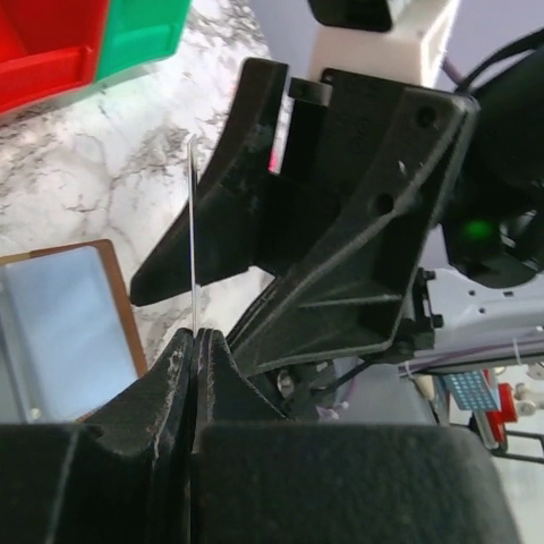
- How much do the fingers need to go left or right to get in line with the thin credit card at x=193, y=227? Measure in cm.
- Left: 0.5 cm.
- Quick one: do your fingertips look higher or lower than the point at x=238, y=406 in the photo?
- Higher.
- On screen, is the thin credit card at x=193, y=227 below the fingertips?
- No.
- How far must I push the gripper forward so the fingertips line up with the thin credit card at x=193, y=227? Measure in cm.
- 6.7 cm.
